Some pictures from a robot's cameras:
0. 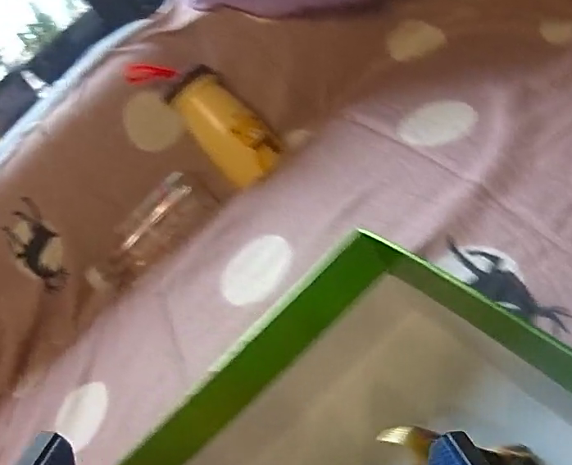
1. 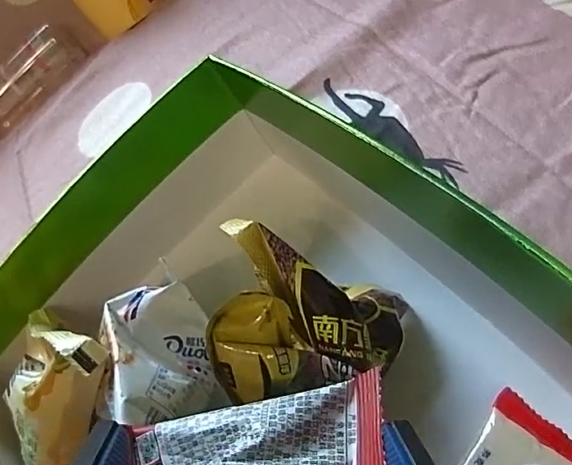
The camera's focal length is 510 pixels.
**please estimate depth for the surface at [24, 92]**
around 430 mm

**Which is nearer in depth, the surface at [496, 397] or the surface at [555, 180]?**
the surface at [496, 397]

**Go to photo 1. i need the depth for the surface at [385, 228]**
around 205 mm

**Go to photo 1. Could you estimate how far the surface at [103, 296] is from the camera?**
around 240 mm

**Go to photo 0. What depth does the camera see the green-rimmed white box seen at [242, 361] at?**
around 250 mm

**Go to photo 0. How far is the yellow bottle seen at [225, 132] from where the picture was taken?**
around 507 mm

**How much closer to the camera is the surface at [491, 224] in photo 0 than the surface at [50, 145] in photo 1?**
65 mm

